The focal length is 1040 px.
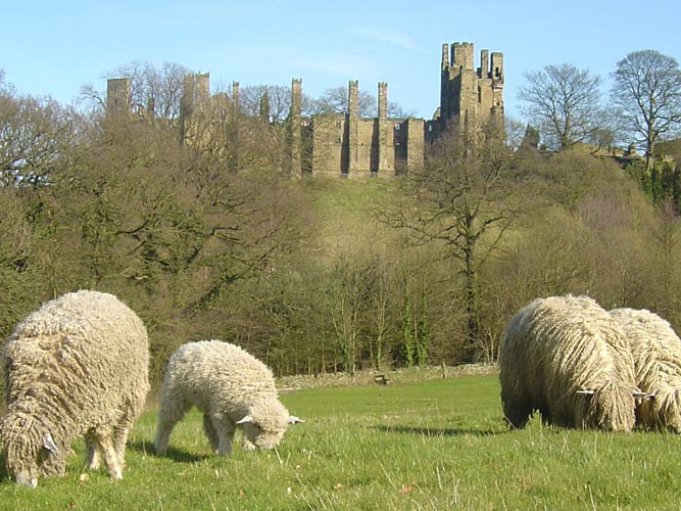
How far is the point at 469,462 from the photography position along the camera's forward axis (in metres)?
9.30

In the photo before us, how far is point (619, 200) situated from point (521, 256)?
16.5 metres

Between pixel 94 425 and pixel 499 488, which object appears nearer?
pixel 499 488

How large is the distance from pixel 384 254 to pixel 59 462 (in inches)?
1616

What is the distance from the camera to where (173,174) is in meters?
42.9

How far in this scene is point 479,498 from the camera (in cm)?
744

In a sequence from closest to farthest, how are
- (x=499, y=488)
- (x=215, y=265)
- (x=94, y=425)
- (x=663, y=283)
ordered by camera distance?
(x=499, y=488) → (x=94, y=425) → (x=215, y=265) → (x=663, y=283)

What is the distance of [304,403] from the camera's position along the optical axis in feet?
123

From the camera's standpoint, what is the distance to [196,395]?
12.0 metres

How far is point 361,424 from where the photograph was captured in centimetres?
1528

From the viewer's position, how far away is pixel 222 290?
144 feet

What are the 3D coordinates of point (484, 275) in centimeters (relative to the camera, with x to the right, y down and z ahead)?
(715, 99, 5211)

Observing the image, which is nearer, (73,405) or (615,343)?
(73,405)

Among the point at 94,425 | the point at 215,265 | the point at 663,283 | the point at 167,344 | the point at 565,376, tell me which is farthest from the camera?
the point at 663,283

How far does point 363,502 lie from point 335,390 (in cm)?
3519

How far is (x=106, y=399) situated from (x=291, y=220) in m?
38.7

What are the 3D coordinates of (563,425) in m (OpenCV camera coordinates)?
(2.49, 1.90, 11.75)

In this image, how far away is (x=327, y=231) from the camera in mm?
58199

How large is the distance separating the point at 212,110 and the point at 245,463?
53.0 meters

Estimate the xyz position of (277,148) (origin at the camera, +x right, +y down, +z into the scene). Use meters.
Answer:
(-3.87, -6.52, 63.49)

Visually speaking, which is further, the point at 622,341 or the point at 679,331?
the point at 679,331

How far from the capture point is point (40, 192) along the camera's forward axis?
3703 cm

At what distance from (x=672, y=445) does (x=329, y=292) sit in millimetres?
37379
